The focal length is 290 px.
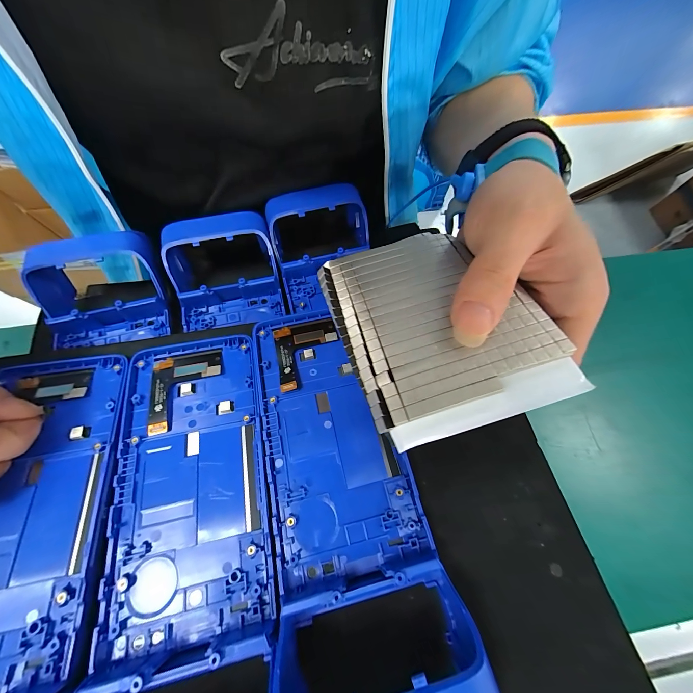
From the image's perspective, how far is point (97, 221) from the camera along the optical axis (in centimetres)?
24.9

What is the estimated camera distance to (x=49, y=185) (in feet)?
0.704

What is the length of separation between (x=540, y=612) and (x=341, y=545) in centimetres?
11.1

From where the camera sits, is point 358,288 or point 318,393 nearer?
point 358,288

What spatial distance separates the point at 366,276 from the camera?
6.51 inches

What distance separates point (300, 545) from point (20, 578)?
136 mm

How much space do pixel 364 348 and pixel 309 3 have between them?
0.165m

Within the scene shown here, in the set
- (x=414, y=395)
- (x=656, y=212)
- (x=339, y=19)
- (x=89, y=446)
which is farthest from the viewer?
(x=656, y=212)

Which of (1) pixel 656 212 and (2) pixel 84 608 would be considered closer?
(2) pixel 84 608

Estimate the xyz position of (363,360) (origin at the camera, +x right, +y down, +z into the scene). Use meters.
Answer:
(0.008, 0.007, 0.142)

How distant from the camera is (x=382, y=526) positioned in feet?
0.515

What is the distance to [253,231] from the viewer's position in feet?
0.747

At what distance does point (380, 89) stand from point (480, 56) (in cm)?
9.7

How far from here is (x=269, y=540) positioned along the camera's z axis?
0.153 m

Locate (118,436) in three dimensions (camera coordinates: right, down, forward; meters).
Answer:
(-0.135, 0.053, 0.173)

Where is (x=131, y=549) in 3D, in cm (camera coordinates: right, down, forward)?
(-11.1, 10.4, 15.0)

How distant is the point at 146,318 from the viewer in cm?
23.9

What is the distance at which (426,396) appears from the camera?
125 millimetres

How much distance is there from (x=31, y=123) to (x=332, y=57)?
18.3 cm

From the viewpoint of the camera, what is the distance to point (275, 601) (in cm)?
14.1

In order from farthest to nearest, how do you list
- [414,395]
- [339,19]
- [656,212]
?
[656,212] → [339,19] → [414,395]

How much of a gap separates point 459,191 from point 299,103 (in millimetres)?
111
